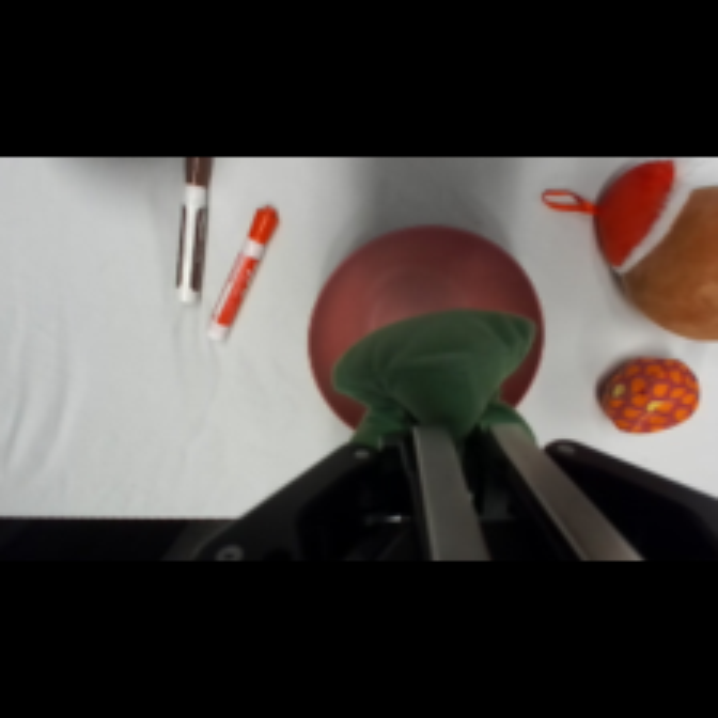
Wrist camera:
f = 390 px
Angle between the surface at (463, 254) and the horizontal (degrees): 63
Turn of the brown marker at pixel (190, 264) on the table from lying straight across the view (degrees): 78
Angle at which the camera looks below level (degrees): 72
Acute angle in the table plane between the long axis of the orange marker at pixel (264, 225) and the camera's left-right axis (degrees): 61
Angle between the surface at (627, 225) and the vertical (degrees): 33
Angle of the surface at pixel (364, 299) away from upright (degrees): 57
